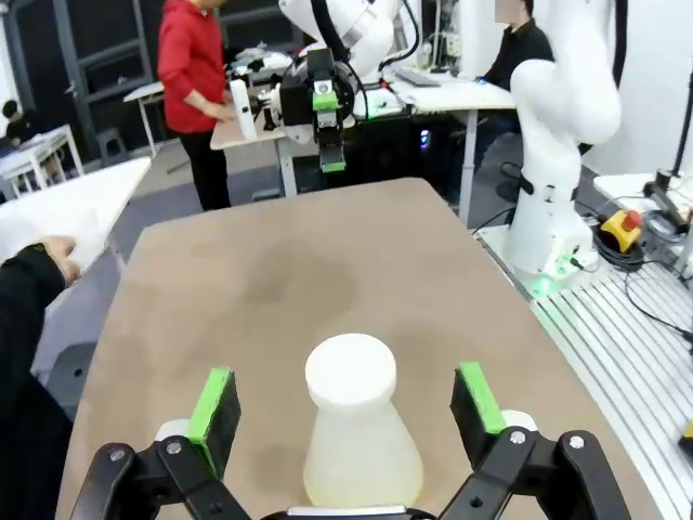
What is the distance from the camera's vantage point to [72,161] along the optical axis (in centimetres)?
326.5

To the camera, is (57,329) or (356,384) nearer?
(356,384)

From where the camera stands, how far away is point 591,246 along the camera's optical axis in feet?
2.363

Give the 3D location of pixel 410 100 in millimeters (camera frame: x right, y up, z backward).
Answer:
(307, 772, -1695)

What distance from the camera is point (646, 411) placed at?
17.58 inches

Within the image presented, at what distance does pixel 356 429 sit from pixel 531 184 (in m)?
0.598

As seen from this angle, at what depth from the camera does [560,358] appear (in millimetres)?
399

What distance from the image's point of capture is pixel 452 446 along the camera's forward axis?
33.4 cm

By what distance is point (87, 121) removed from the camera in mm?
3597

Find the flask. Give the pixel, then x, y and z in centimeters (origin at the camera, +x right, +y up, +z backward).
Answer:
[357, 432], at (0.8, -9.6, -21.3)

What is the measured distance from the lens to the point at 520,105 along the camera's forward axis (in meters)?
0.615

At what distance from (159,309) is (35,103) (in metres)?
4.847

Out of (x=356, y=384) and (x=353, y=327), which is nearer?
(x=356, y=384)

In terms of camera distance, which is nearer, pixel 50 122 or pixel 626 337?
pixel 626 337

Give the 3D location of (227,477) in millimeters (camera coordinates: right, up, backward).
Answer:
(-111, -199, -324)

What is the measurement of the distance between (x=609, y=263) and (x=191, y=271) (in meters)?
0.830

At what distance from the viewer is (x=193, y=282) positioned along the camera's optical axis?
1.893 feet

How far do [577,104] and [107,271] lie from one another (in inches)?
105.50
